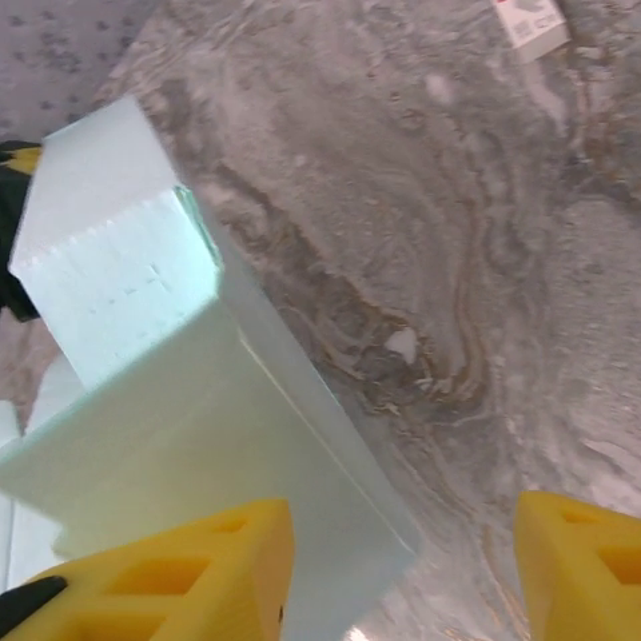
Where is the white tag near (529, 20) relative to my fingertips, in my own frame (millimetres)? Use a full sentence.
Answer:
The gripper-frame move from the fingertips to the white tag near (529, 20) is 81 millimetres to the right, 103 millimetres up and 293 millimetres forward.
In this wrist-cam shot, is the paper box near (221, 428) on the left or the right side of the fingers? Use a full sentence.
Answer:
In this image, the paper box near (221, 428) sits on the gripper's left.
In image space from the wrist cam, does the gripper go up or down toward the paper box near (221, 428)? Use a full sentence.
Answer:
Going by the hand-eye camera, the hand must shift toward the paper box near (221, 428) up.
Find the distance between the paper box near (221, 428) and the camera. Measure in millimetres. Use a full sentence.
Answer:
In this image, the depth of the paper box near (221, 428) is roughly 91 millimetres.
